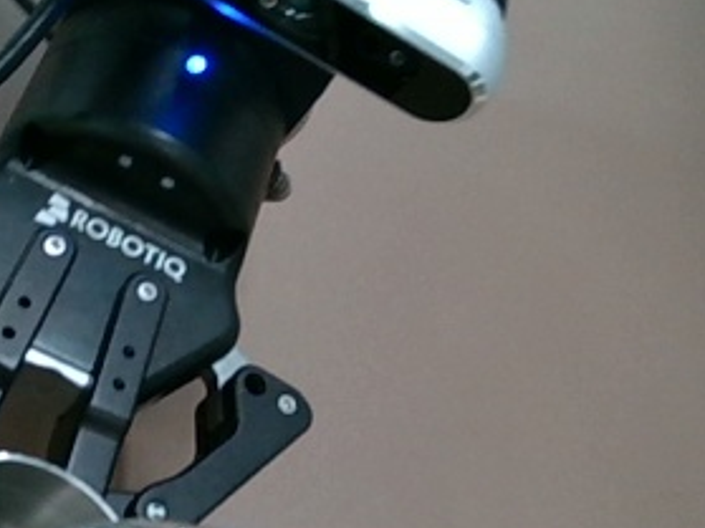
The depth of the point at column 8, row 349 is 22.3cm.
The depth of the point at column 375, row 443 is 35.2cm.
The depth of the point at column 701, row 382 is 43.8cm.
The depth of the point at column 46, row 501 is 18.8cm.
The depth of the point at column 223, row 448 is 25.0cm.
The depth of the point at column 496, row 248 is 43.6cm.
